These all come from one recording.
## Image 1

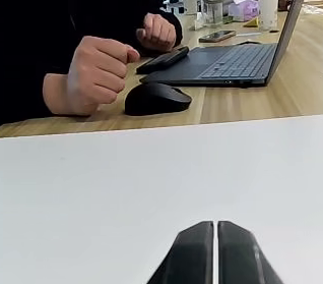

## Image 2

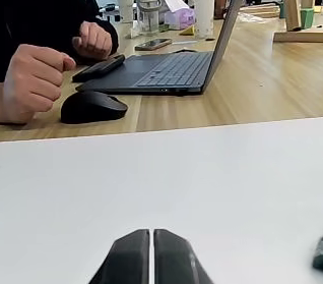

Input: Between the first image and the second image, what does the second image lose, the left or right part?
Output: Left.
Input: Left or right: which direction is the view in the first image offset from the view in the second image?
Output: Left.
